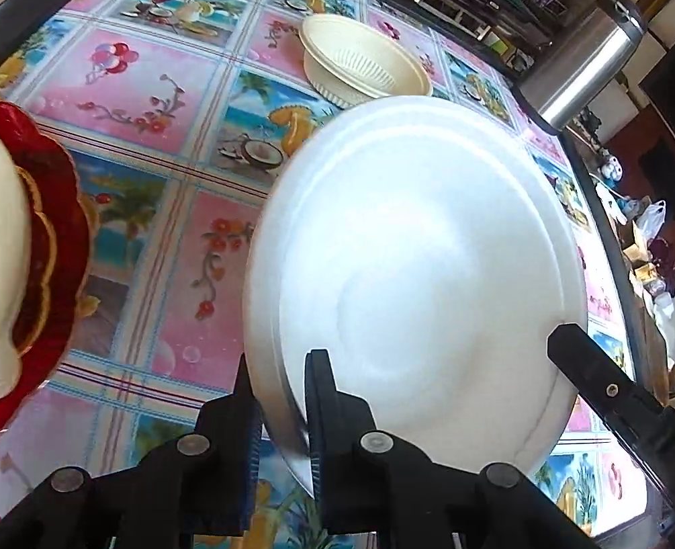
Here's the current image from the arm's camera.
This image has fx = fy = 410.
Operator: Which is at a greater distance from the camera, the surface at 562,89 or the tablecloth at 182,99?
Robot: Looks like the surface at 562,89.
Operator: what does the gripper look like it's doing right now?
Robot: it's holding a round white dish by its rim above the table.
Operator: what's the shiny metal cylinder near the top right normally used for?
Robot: it looks like a thermos or flask, which is normally used to keep drinks hot or cold.
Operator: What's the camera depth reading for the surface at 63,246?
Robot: I'd estimate 6.6 inches.
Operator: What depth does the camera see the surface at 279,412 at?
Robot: I'd estimate 4.2 inches.
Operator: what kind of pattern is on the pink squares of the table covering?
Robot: they have sprigs of red flowers or berries and pale bubble-like circles on them.
